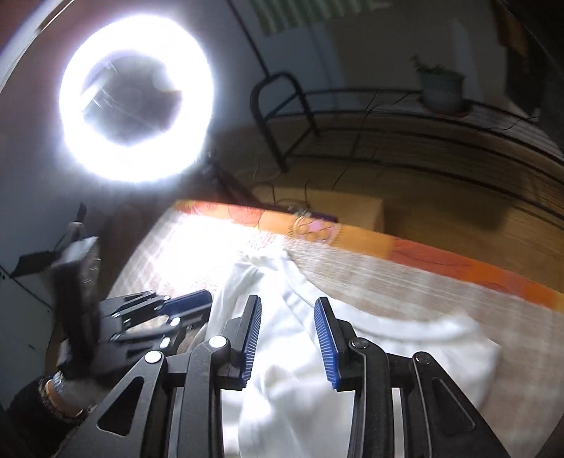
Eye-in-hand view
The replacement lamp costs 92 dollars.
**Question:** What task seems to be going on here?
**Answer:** Someone seems to be handling or folding a white piece of clothing with a pair of grippers.

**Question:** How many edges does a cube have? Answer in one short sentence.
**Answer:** A cube has twelve edges.

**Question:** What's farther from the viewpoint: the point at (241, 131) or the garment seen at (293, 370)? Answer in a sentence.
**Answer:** It would be the point at (241, 131).

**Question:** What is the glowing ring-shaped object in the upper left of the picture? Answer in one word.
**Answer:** Light

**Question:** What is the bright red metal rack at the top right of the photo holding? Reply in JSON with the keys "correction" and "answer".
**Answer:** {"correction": "The metal rack is black, not bright red.", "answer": "a potted plant"}

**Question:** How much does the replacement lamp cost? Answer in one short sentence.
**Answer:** The replacement lamp costs 92 dollars.

